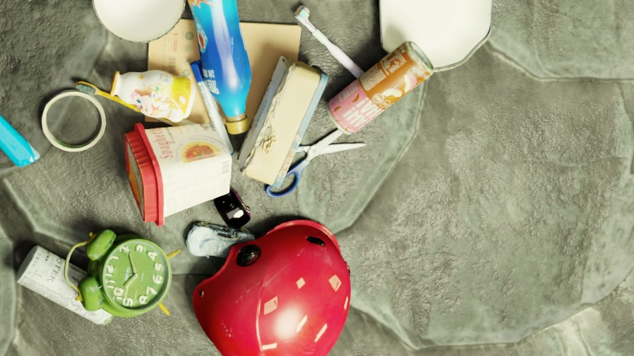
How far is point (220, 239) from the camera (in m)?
1.063
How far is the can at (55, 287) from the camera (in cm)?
105.3
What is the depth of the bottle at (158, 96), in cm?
97.7
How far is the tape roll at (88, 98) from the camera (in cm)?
100.8
